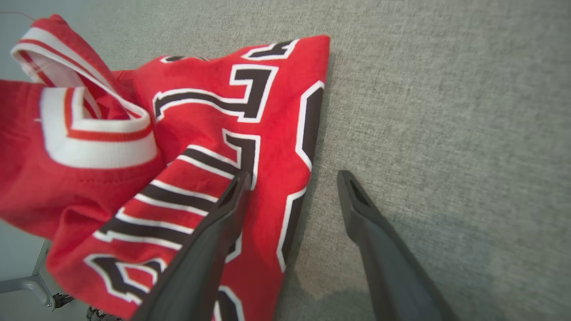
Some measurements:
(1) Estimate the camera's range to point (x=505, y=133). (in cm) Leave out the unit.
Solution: 7.7
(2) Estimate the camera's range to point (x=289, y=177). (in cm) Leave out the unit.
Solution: 10.0
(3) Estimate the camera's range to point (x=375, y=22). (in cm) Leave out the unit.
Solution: 10.5
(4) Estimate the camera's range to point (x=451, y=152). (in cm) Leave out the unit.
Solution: 8.3
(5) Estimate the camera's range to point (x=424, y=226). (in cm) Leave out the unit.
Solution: 8.3
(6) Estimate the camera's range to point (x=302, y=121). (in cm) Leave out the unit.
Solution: 10.1
